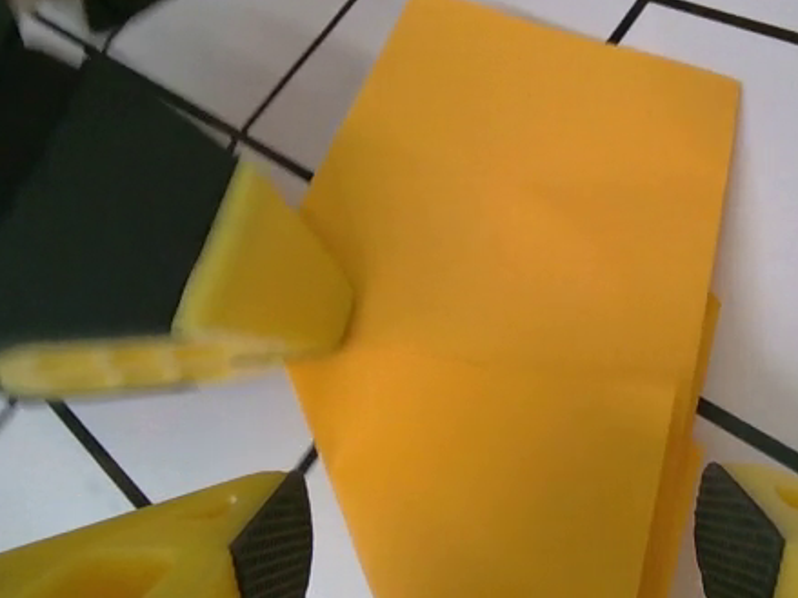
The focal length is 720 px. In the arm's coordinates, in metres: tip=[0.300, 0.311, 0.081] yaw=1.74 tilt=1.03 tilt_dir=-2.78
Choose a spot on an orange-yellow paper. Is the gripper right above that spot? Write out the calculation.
Orange-yellow paper: pixel (515, 199)
Going straight down, the gripper lands at: (599, 561)
Error right in the picture ≈ -0.012 m
Error up in the picture ≈ 0.087 m
Picture right, in the arm's axes = (cos(yaw), sin(yaw)) = (cos(1.74), sin(1.74)) = (-0.168, 0.986)
Picture up, in the arm's axes = (-sin(yaw), cos(yaw)) = (-0.986, -0.168)
Move = error right · picture right + error up · picture up = -0.012 · (-0.168, 0.986) + 0.087 · (-0.986, -0.168) = (-0.084, -0.026) m
Goal = tip + move = (0.300, 0.311) + (-0.084, -0.026) = (0.216, 0.285) m
Length of the move = √((-0.084)² + (-0.026)²) = 0.088 m
Lined up (within 0.02 m)? 0.088 ≥ 0.02, so no
